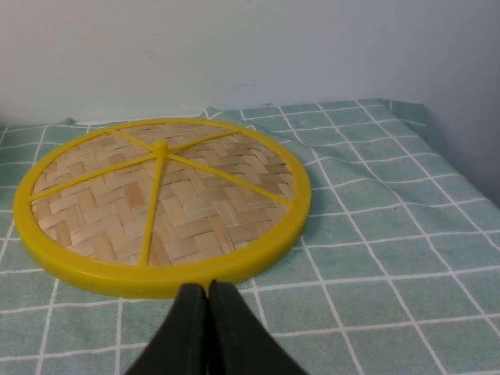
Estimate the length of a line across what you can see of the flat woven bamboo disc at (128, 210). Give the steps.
Physical span ≈ 22.7 cm
Edges: (14, 218), (310, 199)
Apparent span = sqrt((310 - 14)^2 + (218 - 199)^2) = 297 px
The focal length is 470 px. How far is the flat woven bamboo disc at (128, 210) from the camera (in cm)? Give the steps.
Distance from the camera = focal length * physical span / apparent span = 470 * 22.7 / 297 = 35.9 cm
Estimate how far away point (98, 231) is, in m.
0.336
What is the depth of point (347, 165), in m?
0.433
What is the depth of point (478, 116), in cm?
58.5
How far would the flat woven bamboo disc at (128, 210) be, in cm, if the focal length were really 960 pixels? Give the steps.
Distance from the camera = focal length * physical span / apparent span = 960 * 22.7 / 297 = 73.4 cm
